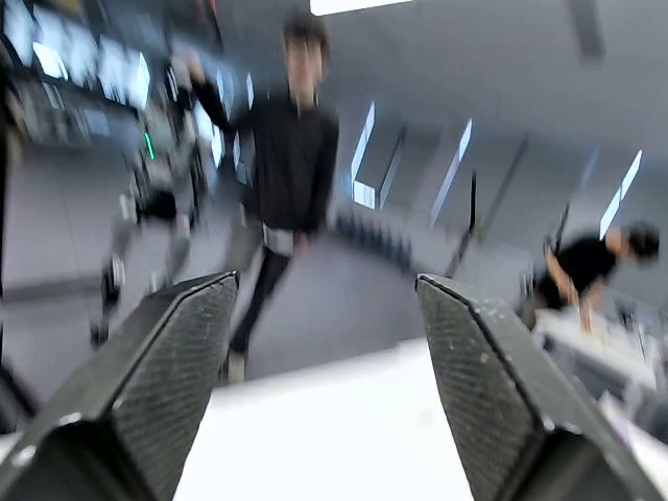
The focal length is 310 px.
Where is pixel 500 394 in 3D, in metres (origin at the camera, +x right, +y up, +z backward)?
(0.030, -0.023, -0.058)

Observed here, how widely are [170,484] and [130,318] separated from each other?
0.117 ft

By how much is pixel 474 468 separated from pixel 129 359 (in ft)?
0.235

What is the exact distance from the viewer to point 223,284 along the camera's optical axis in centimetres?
9.3

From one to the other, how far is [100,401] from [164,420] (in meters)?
0.016

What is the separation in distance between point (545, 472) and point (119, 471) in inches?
2.80

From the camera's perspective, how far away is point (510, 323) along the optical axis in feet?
0.213

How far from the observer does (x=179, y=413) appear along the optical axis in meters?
0.068

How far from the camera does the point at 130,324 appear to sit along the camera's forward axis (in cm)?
6.4

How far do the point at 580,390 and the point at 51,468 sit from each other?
85 mm

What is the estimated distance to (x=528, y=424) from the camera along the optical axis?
5.1cm

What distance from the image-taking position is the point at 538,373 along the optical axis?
0.056 metres

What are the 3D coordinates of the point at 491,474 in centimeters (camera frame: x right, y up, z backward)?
(3.0, -4.0, -6.2)

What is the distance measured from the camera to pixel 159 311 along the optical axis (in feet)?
0.221

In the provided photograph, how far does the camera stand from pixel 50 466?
0.147 feet

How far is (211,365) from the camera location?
86 mm

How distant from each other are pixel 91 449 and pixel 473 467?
0.235 feet

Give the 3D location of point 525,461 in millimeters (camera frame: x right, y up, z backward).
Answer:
(31, -32, -52)
